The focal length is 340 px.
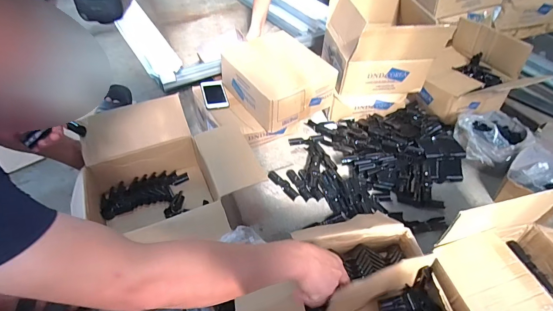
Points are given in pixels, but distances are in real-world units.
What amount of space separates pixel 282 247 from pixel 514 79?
1.155 m

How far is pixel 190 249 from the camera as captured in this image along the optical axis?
0.442 m

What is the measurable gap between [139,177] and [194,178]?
0.167 meters

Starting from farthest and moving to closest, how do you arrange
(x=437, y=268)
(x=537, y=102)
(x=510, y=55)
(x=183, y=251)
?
(x=537, y=102) → (x=510, y=55) → (x=437, y=268) → (x=183, y=251)

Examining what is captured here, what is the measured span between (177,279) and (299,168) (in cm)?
71.0

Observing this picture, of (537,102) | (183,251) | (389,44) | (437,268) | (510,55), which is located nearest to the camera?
(183,251)

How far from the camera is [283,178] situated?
1.074 meters

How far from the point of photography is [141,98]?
4.675ft

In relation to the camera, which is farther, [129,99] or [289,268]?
[129,99]

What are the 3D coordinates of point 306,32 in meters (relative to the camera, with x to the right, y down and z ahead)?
(0.147, -0.593, 1.625)

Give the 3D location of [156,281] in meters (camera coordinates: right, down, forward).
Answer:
(-0.153, 0.160, 0.427)

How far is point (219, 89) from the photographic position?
1219 mm

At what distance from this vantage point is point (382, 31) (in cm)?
98.3

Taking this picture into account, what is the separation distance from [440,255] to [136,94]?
4.143ft

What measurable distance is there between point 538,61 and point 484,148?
0.715 metres

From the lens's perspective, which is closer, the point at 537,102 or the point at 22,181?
the point at 22,181

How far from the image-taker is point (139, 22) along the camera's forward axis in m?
1.347

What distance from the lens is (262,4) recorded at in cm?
157.8

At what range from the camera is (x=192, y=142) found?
1024mm

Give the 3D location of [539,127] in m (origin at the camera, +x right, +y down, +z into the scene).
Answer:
(0.945, -0.101, 1.205)

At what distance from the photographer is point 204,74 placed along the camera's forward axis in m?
1.278

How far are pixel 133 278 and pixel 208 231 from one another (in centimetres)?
38.7

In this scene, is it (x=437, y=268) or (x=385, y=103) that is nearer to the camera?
(x=437, y=268)
